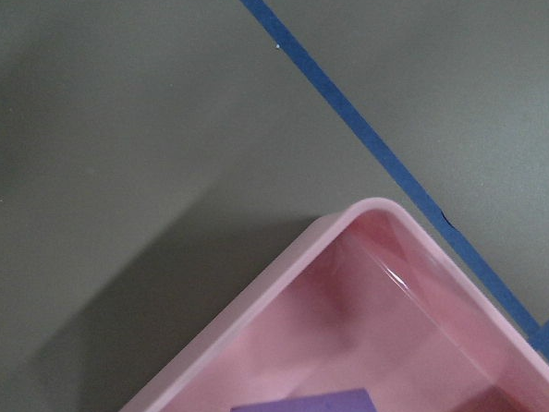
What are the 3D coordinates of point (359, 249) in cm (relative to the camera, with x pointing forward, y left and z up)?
(25.8, -5.1, -2.6)

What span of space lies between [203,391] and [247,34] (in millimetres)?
214

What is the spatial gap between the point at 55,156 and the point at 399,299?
221mm

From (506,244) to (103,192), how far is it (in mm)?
247

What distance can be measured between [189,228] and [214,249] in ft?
0.06

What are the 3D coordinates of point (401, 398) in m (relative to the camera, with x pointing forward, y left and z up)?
(0.262, -0.078, -0.119)

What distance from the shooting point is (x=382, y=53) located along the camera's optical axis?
258 millimetres

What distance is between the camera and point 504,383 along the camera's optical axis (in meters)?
0.25

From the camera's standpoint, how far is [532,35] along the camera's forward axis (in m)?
0.26

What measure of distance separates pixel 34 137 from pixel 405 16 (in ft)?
0.76

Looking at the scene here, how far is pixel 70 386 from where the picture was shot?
0.26m

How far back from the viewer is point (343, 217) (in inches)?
6.17

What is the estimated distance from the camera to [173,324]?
0.26 m

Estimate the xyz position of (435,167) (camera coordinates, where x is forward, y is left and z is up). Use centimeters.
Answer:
(26.2, -9.9, 2.3)

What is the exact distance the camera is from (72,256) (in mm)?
254

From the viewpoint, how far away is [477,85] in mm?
261

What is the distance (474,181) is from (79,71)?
0.24 metres

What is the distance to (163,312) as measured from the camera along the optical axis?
0.26 meters
